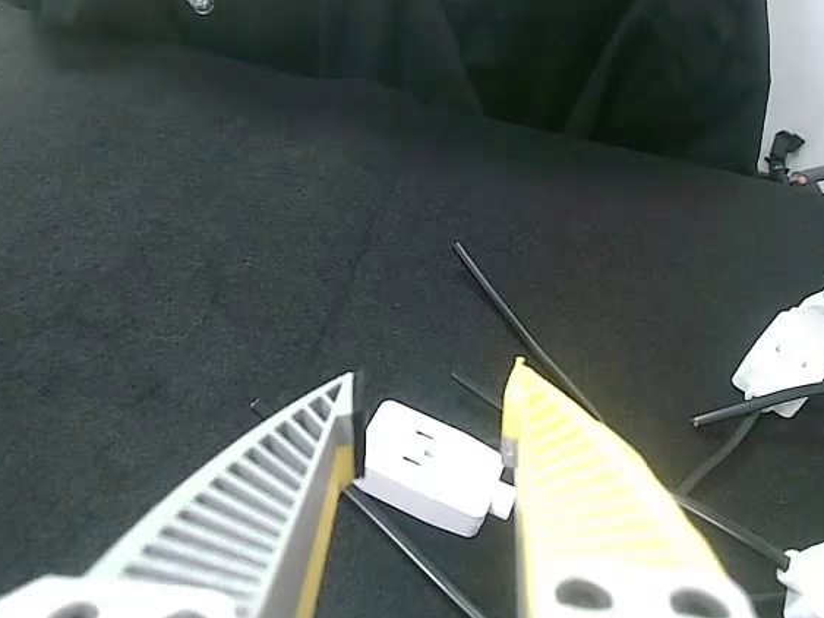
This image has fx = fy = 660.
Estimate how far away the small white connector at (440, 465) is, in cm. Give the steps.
True size ~ 3.3 cm
Edges: (416, 517), (458, 430)
Size in the image = sqrt((458 - 416)**2 + (517 - 430)**2) = 97 px
Distance = focal length * true size / size in the image = 660 * 3.3 / 97 = 22.5 cm
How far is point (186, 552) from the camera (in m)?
0.078
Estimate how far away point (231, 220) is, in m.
0.333
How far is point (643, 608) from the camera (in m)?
0.073
